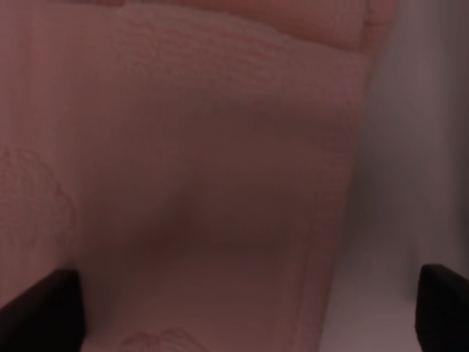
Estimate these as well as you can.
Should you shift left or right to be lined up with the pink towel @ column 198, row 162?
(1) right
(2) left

(2)

